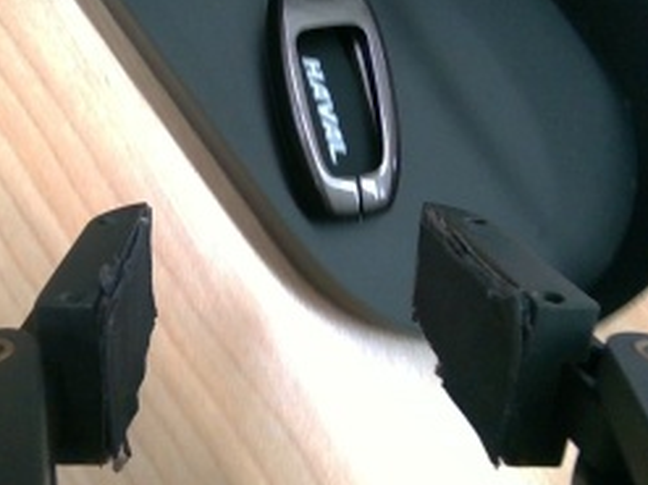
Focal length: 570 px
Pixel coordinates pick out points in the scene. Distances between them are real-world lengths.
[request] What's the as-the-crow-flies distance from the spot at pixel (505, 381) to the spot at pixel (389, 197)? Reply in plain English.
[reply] The distance of the spot at pixel (505, 381) from the spot at pixel (389, 197) is about 0.125 meters.
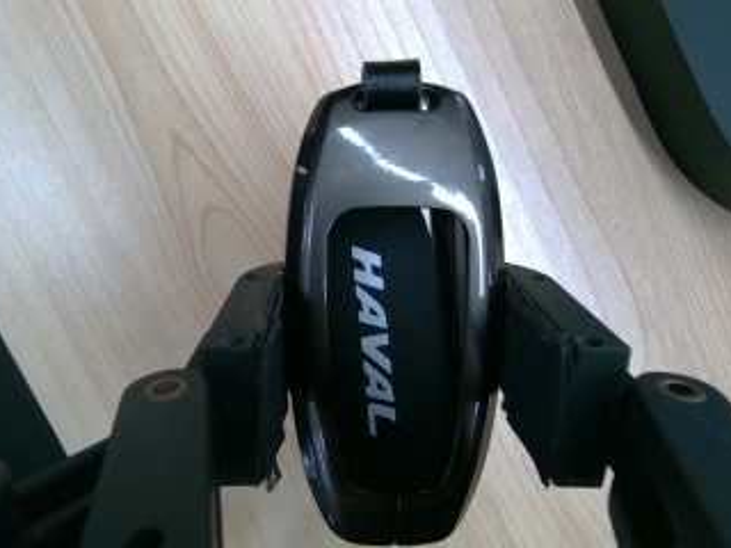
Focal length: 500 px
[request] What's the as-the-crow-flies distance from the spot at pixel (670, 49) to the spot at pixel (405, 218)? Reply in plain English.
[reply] The distance of the spot at pixel (670, 49) from the spot at pixel (405, 218) is about 0.148 meters.
